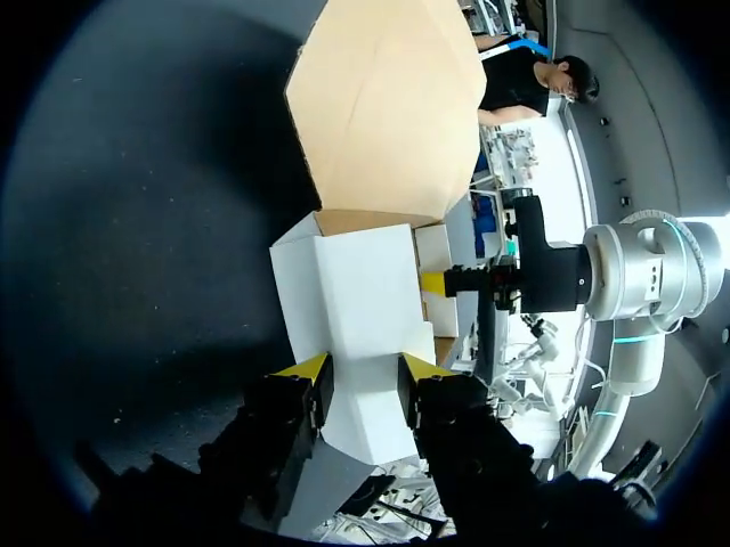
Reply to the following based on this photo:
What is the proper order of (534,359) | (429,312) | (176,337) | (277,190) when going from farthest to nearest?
(534,359), (429,312), (277,190), (176,337)

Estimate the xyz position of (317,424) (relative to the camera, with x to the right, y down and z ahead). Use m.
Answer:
(-0.019, 0.060, 0.076)

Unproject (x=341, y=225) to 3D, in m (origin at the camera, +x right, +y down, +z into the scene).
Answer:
(-0.012, -0.020, 0.112)

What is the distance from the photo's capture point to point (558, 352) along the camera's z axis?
1.016 meters

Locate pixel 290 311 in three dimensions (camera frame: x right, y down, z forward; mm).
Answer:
(-40, 23, 121)

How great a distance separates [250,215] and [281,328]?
0.063m

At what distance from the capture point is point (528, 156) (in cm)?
350.8

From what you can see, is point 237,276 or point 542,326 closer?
point 237,276

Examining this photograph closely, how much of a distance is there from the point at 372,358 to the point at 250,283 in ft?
0.230

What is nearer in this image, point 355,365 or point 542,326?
point 355,365

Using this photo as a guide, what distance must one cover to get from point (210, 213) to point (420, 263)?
0.224 m

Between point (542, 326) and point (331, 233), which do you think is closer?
point (331, 233)

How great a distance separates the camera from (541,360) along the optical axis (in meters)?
1.084

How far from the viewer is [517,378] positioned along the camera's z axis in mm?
1545

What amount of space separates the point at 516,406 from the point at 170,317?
1942 mm

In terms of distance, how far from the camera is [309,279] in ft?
0.348

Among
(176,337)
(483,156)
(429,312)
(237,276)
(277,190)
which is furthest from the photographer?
(483,156)

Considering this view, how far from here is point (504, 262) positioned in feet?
0.719

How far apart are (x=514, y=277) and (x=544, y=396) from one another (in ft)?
4.637

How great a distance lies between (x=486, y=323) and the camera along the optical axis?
3.892 ft

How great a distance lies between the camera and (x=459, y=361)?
1392 millimetres

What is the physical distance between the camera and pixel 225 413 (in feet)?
0.287

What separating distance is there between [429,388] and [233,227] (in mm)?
111
